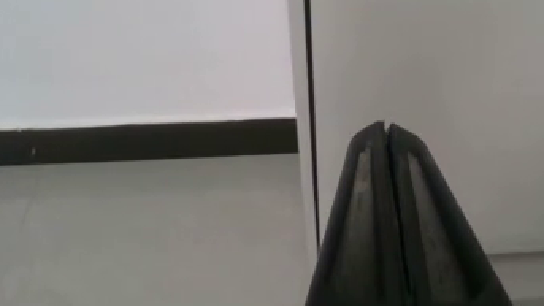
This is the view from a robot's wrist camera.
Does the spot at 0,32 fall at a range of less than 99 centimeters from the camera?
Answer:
yes
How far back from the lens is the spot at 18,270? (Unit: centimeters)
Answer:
66.0 centimeters
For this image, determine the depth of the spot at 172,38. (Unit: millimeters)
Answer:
605 millimeters
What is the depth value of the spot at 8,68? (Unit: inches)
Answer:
25.2 inches
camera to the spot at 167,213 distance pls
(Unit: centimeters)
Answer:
68.7 centimeters
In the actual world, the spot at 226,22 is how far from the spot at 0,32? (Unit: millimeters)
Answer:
243 millimeters
